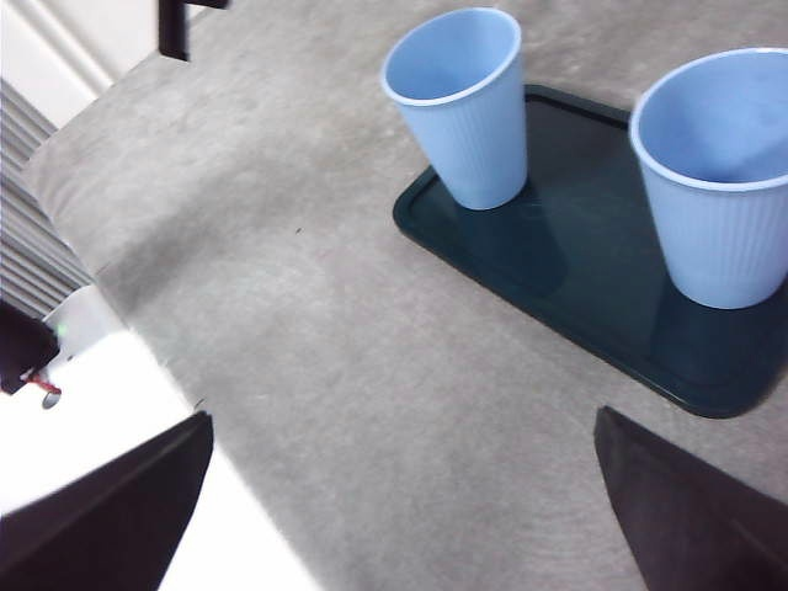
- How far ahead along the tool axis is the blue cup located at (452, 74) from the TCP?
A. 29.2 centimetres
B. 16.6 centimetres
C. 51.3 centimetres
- A
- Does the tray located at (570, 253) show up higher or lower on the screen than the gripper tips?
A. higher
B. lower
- A
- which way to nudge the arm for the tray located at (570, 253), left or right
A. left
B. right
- B
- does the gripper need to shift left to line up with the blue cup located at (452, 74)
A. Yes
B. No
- B
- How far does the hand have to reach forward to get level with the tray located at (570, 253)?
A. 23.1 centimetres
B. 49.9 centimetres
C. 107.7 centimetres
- A
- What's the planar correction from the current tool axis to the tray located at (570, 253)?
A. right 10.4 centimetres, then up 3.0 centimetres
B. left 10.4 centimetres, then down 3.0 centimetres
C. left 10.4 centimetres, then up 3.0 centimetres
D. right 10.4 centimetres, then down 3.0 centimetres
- D
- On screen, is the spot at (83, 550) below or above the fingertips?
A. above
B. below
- B
